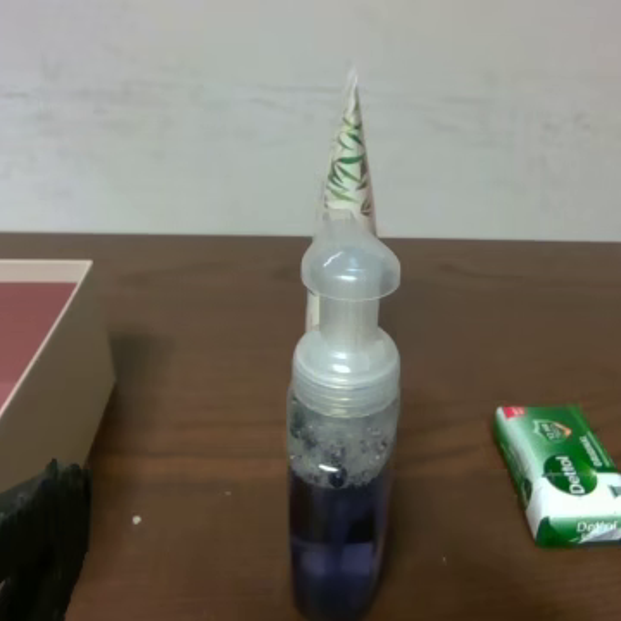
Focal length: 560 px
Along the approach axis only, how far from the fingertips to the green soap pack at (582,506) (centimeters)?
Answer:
About 14.3cm
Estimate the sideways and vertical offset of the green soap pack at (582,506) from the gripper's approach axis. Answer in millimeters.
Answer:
109mm to the right / 136mm down
